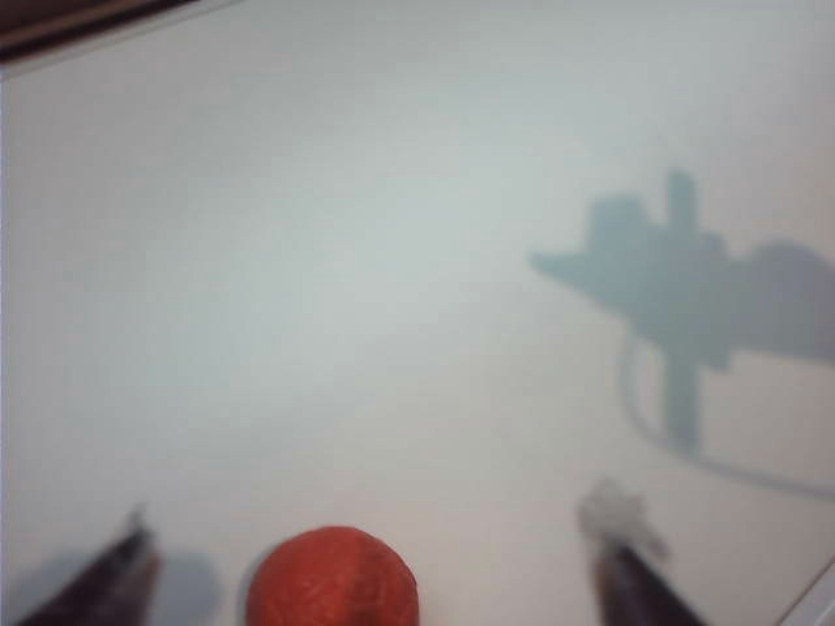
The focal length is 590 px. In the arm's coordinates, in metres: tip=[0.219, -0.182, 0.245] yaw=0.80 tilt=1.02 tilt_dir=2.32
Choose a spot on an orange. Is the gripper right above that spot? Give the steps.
Orange: pixel (334, 578)
Spot straight below the gripper: (362, 607)
Error right in the image ≈ -0.012 m
Error up in the image ≈ 0.011 m
Image right, in the arm's axes = (cos(yaw), sin(yaw)) = (cos(0.80), sin(0.80)) = (0.697, 0.717)
Image up, in the arm's axes = (-sin(yaw), cos(yaw)) = (-0.717, 0.697)
Move = error right * image right + error up * image up = -0.012 * (0.697, 0.717) + 0.011 * (-0.717, 0.697) = (-0.016, -0.001) m
Goal = tip + move = (0.219, -0.182) + (-0.016, -0.001) = (0.203, -0.183) m
Distance to move = sqrt((-0.016)^2 + (-0.001)^2) = 0.016 m
Lined up (within 0.02 m)? 0.016 < 0.02, so yes
